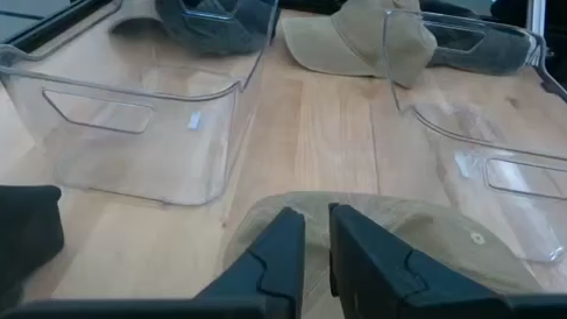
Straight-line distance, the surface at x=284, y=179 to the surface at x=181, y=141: 0.11 m.
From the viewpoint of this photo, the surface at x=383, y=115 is 0.45 m away.
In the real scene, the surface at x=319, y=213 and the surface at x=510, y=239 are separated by 0.19 m, point to point.
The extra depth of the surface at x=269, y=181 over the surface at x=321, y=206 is 0.10 m.
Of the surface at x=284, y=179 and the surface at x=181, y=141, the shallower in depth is the surface at x=181, y=141.
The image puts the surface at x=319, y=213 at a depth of 0.24 m.
